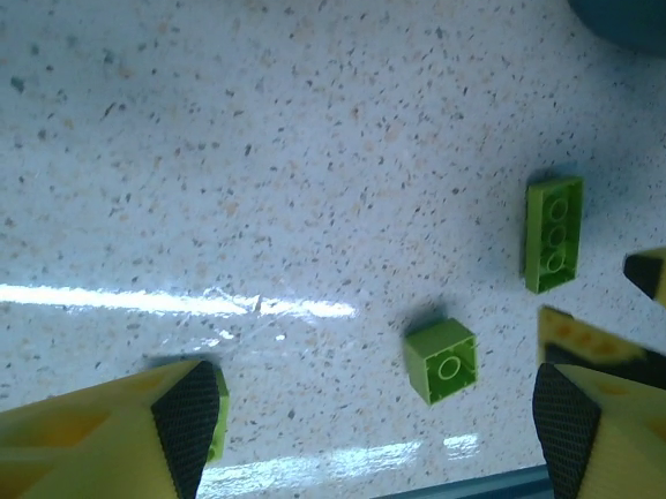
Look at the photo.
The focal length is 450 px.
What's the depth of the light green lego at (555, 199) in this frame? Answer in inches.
9.5 inches
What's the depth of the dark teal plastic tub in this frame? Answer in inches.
6.8 inches
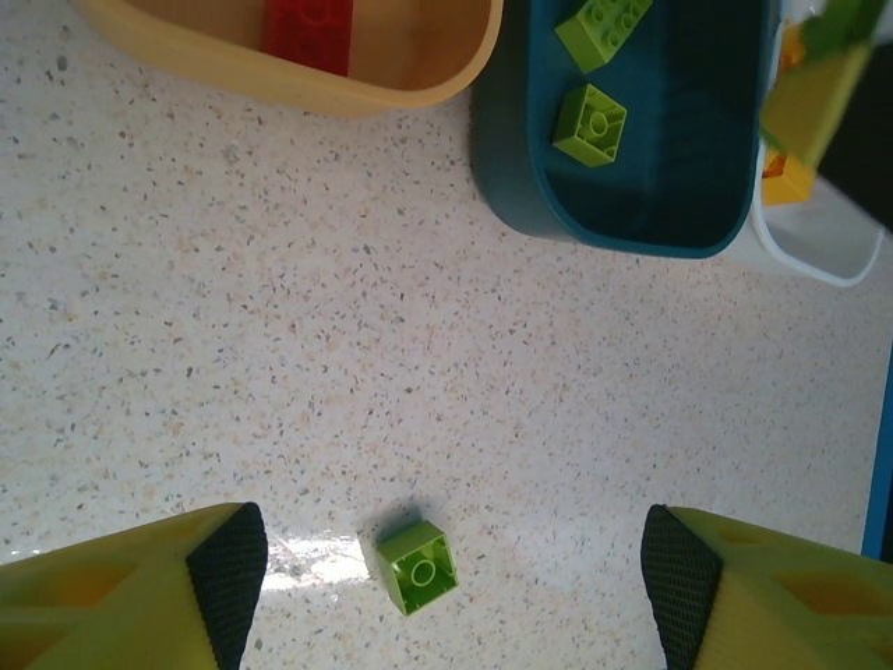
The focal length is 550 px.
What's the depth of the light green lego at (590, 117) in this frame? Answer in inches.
11.7 inches
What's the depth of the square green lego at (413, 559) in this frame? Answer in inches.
10.5 inches
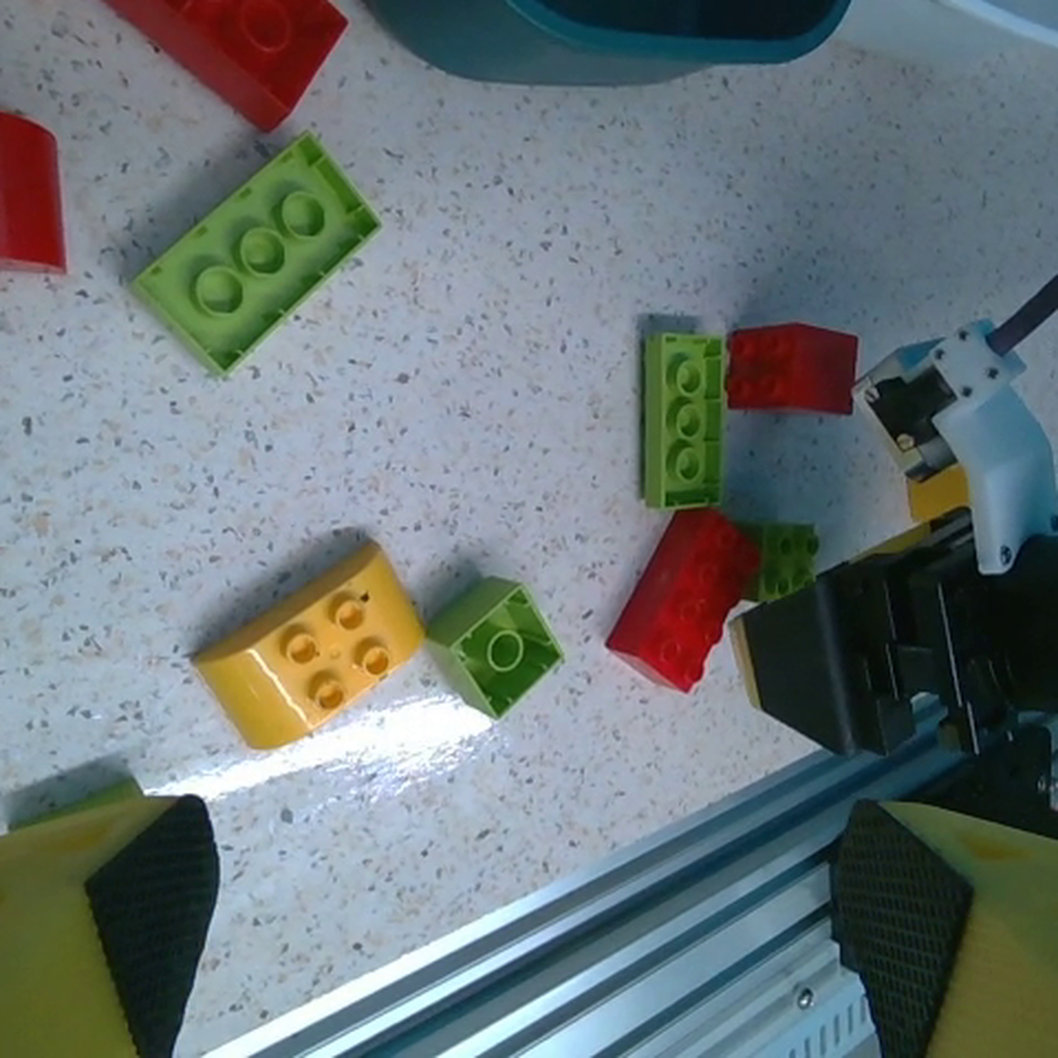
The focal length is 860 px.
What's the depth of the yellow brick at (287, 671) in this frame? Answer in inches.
9.2 inches
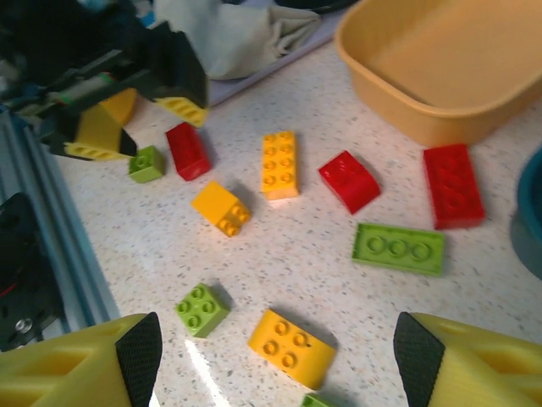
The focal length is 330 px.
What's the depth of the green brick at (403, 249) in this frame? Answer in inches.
9.8 inches
